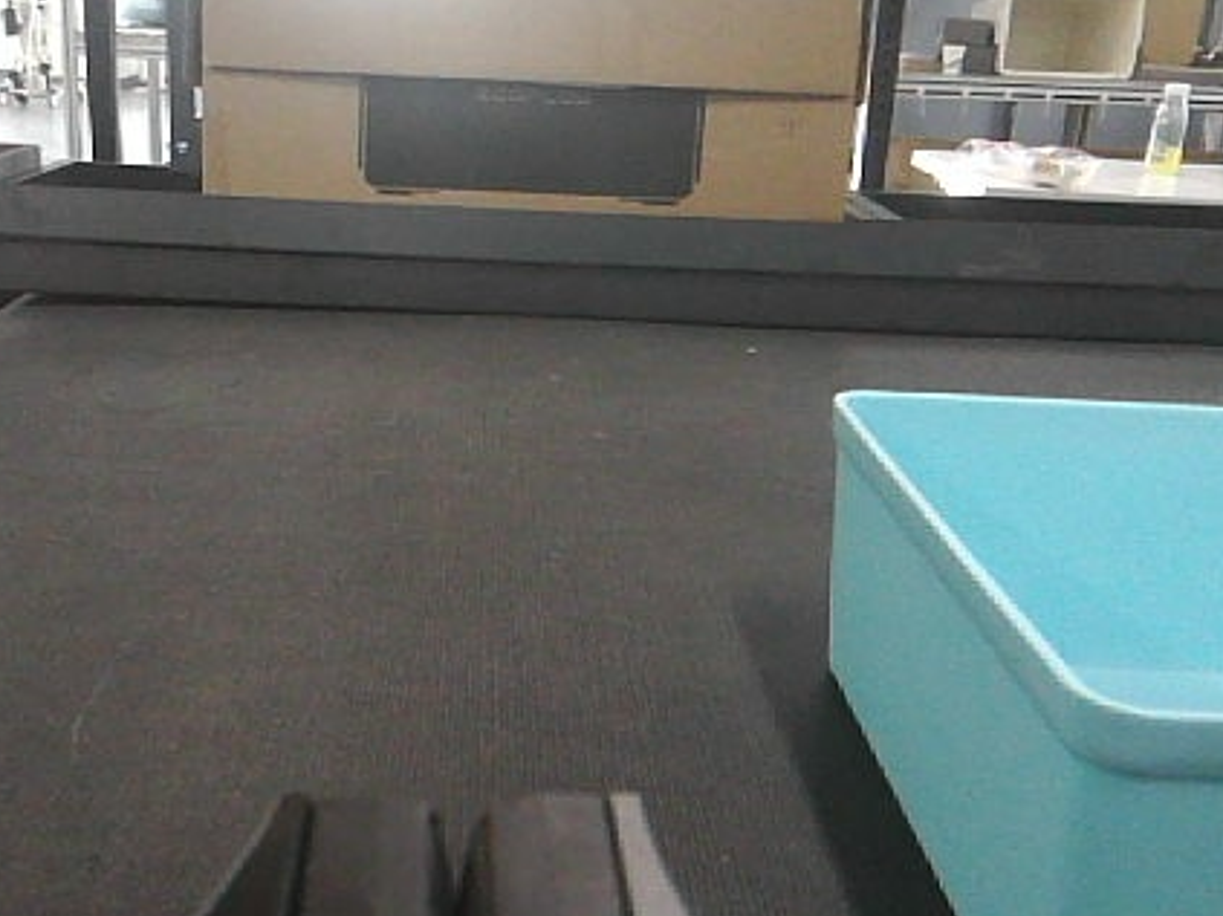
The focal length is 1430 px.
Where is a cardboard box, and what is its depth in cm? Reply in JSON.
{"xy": [539, 41], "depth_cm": 101.0}
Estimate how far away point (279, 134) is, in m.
1.029
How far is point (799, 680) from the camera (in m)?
0.504
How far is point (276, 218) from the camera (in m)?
1.021
